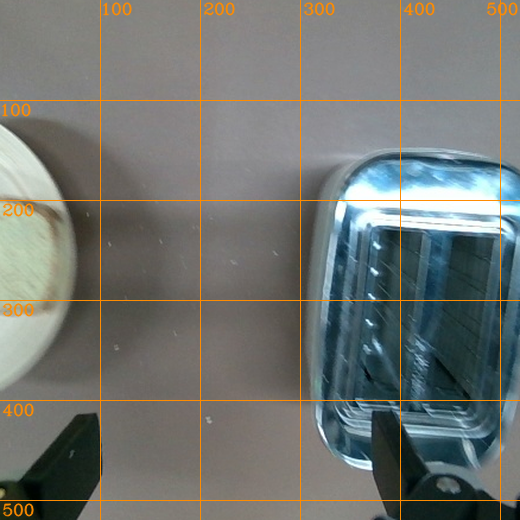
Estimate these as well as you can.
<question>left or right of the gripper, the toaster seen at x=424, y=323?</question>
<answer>right</answer>
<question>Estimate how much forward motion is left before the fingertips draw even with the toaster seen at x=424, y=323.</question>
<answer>~17.6 centimeters</answer>
